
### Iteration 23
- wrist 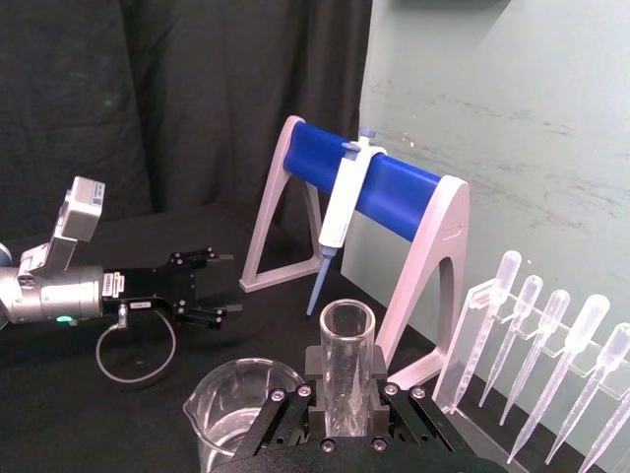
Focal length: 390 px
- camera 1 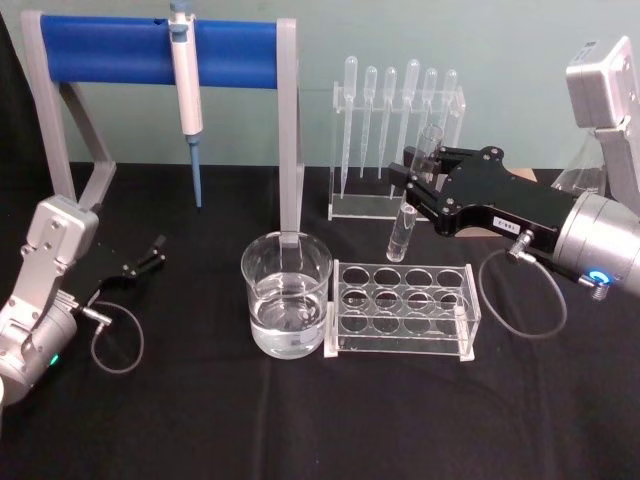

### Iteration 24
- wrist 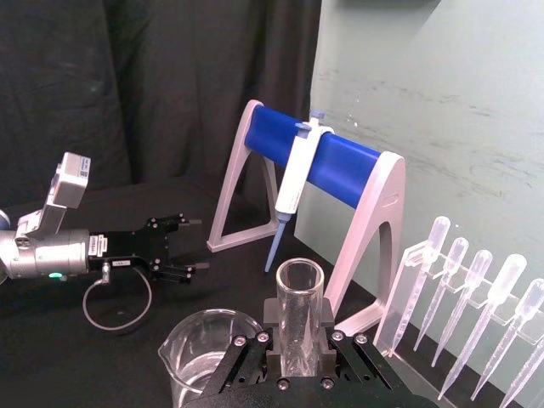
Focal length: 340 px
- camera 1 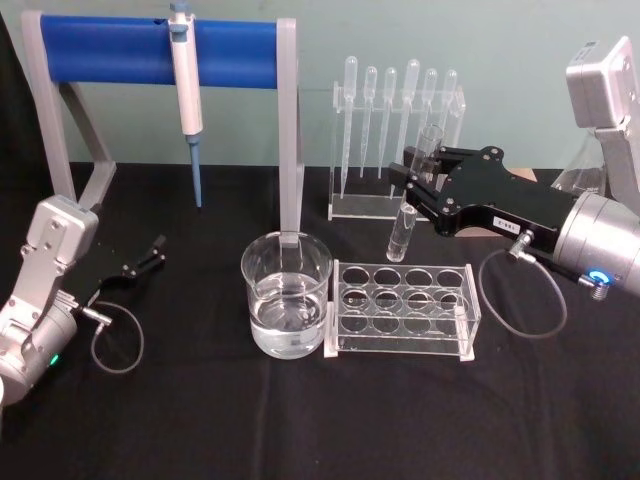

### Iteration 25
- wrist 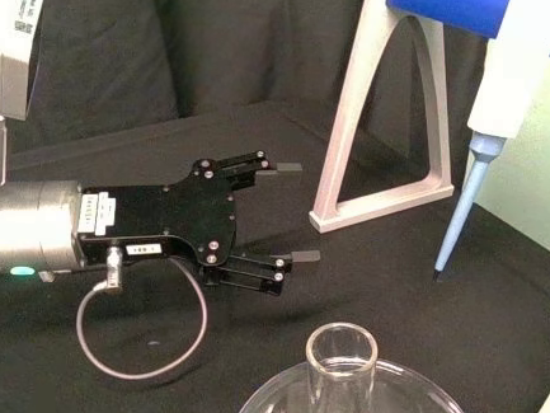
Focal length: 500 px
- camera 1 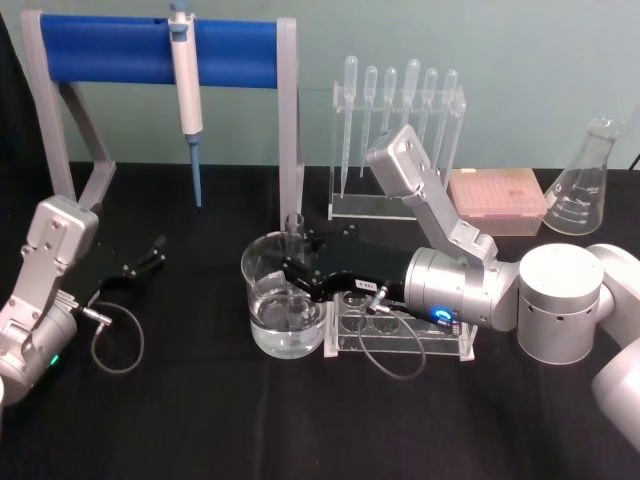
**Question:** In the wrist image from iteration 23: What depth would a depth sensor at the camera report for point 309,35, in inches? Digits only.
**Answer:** 32.4

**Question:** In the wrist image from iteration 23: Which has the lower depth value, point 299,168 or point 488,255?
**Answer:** point 299,168

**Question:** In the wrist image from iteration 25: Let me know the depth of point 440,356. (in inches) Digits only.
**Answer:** 14.1

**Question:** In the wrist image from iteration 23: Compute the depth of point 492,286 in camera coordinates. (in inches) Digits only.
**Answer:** 13.7

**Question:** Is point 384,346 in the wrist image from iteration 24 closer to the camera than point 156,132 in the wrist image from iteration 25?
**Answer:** Yes

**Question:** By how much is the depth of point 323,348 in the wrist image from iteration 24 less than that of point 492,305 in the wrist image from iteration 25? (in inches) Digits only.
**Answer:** 10.3

